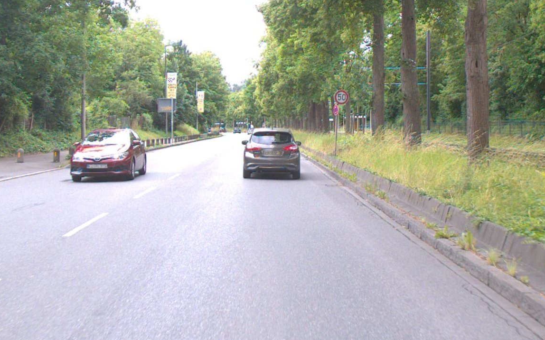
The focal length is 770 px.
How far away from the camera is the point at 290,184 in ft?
69.8

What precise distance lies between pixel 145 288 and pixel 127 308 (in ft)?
2.76

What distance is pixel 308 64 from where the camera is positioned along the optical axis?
4734 cm

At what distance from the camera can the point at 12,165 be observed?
97.1 feet

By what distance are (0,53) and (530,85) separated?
3335 cm

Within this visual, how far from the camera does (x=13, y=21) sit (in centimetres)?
3651

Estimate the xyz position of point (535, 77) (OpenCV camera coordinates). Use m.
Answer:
(17.45, -5.88, 50.34)

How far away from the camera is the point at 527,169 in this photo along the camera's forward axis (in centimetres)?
1321

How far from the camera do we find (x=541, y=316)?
20.9 ft

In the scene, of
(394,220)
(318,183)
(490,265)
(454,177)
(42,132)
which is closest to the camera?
(490,265)

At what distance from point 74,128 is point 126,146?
31872 mm

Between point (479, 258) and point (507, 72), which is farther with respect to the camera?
point (507, 72)

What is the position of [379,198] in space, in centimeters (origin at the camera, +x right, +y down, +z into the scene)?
(220, 56, 1577)

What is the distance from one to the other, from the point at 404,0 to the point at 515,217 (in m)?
16.7

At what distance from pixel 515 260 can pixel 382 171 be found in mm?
11740

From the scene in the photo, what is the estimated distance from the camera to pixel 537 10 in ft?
145

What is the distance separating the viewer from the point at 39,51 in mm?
33478

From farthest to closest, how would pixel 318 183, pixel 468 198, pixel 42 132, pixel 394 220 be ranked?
1. pixel 42 132
2. pixel 318 183
3. pixel 394 220
4. pixel 468 198

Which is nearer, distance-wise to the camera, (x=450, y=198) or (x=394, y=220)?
(x=450, y=198)

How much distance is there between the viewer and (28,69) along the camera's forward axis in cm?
3397

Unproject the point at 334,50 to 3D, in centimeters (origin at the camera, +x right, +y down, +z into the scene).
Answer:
(391, -713, 4753)

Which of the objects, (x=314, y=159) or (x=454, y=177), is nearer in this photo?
(x=454, y=177)

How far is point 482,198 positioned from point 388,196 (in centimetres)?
402
